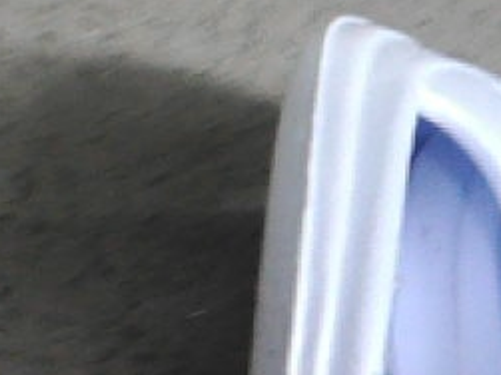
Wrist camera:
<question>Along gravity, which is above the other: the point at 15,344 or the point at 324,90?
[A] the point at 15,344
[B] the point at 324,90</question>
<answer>B</answer>
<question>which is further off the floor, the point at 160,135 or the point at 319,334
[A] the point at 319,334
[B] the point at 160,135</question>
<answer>A</answer>
